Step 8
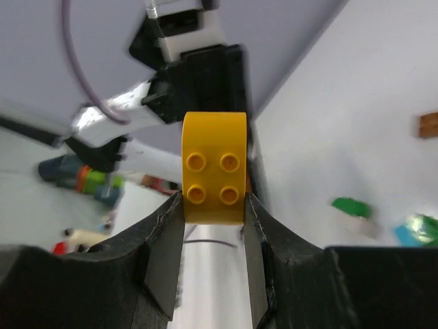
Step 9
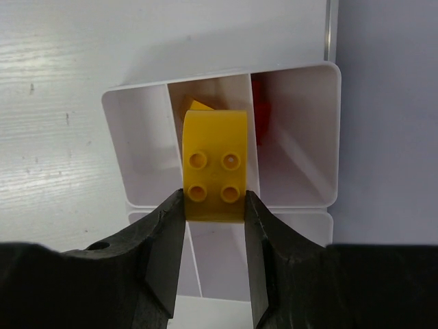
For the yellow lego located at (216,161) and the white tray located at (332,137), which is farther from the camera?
the white tray
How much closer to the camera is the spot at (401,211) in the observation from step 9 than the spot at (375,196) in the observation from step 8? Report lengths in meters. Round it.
0.12 metres
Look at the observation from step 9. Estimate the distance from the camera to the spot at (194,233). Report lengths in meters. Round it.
0.32 metres
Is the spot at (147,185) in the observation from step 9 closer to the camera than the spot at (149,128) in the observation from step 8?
yes
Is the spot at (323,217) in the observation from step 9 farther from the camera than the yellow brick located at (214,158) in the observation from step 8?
yes
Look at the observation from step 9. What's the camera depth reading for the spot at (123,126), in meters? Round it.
0.26 metres
